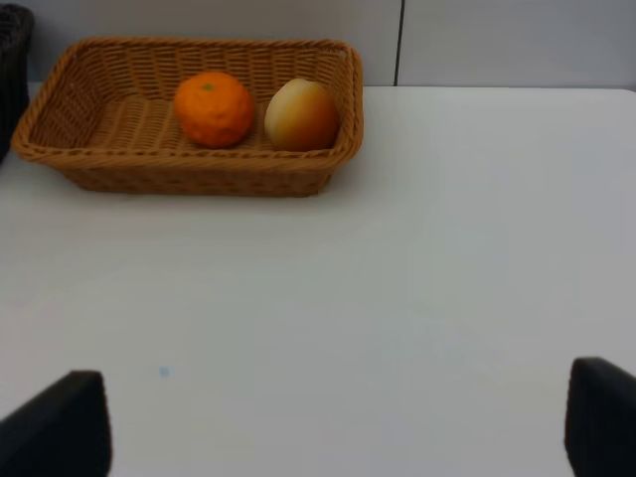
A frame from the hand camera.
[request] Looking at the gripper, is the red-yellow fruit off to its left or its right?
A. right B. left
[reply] B
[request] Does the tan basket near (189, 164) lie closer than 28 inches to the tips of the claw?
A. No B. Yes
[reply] B
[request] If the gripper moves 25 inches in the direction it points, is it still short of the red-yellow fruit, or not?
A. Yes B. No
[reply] B
